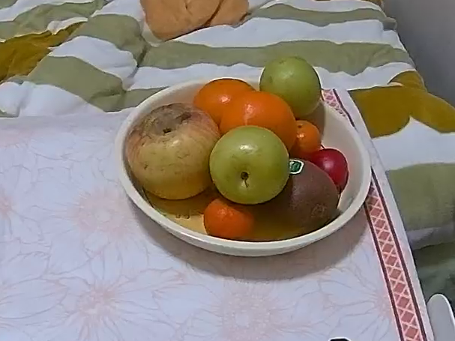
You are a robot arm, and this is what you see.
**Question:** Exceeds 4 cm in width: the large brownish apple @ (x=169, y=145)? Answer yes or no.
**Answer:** Yes.

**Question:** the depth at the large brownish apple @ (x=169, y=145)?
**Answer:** 39.3 cm.

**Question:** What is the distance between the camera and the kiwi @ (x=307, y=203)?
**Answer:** 38.8 cm.

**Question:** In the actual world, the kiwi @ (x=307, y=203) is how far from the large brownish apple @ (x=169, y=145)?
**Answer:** 10.6 cm.

